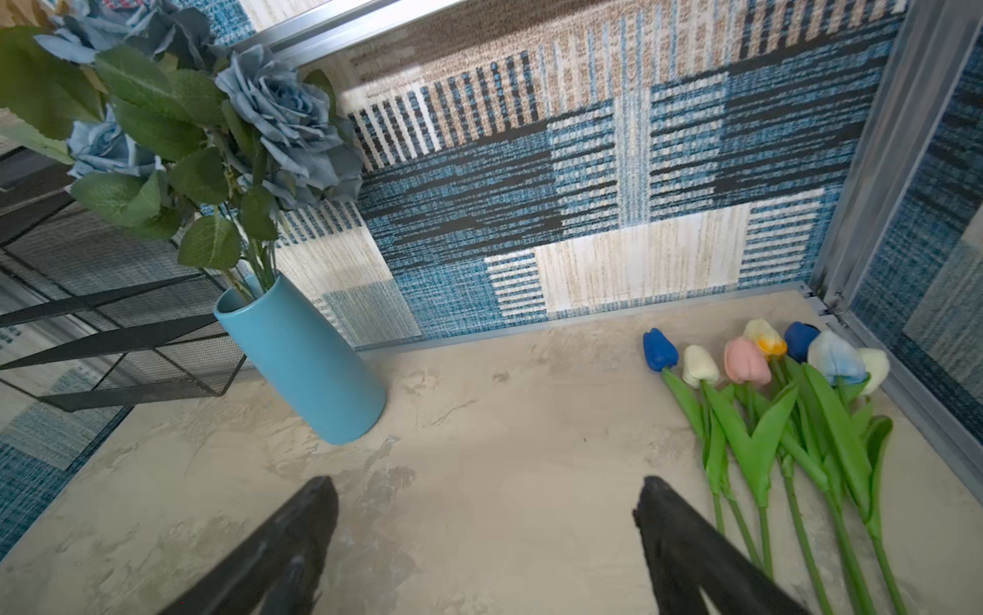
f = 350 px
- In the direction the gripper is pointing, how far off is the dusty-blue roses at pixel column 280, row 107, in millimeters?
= 228
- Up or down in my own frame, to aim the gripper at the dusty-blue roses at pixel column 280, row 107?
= up
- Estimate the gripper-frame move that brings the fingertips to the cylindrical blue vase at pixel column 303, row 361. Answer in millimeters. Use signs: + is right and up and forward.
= -193, -133, 247
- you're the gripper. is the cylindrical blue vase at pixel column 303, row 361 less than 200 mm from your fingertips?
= no
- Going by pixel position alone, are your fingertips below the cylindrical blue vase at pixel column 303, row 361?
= yes
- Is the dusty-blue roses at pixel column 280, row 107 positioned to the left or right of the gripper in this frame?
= left
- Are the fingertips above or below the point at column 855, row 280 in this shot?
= below
